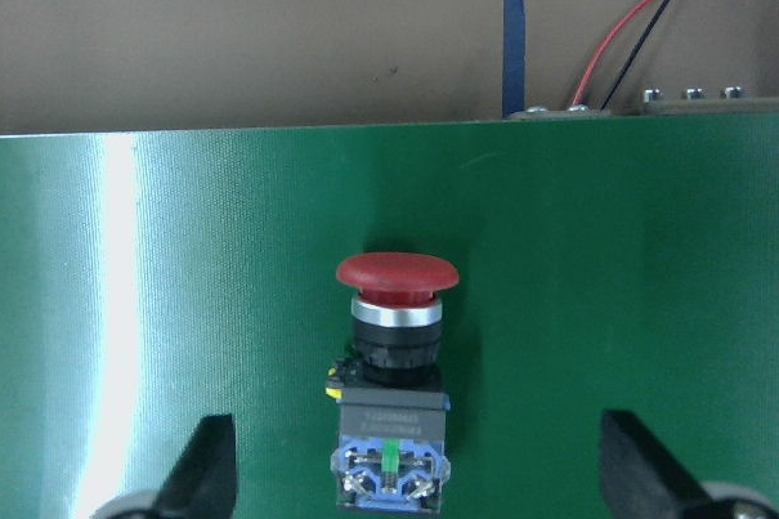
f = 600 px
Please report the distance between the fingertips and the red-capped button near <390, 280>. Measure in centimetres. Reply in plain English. The straight-line distance between the gripper tips and the red-capped button near <390, 280> is 5.0 centimetres.
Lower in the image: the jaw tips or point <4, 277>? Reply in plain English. In the image, the jaw tips appear lower than point <4, 277>.
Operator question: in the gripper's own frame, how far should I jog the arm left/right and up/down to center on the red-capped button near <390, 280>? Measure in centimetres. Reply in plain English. The sideways and vertical offset from the gripper's axis to the red-capped button near <390, 280> is 0.5 centimetres left and 3.3 centimetres up.
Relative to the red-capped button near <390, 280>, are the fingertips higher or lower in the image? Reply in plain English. The fingertips are lower in the image.
